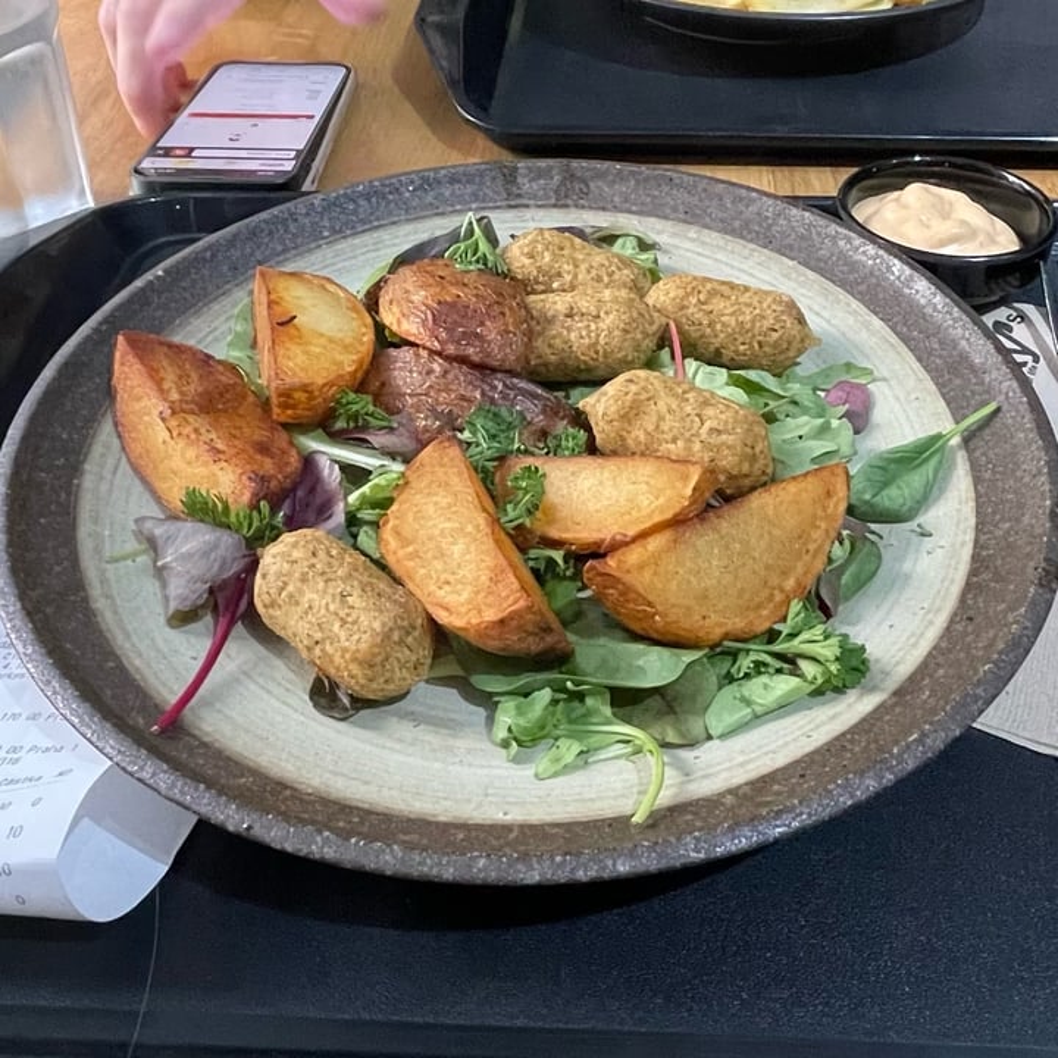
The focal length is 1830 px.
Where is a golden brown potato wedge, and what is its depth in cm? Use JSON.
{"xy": [725, 563], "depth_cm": 46.6}
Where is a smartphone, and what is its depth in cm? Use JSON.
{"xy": [250, 130], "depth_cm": 71.4}
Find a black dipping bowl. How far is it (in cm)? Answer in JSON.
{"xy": [988, 196], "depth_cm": 66.4}
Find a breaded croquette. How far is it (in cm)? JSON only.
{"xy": [681, 428], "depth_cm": 49.7}
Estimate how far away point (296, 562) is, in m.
0.46
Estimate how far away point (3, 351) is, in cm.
58.3
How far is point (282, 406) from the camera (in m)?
0.52
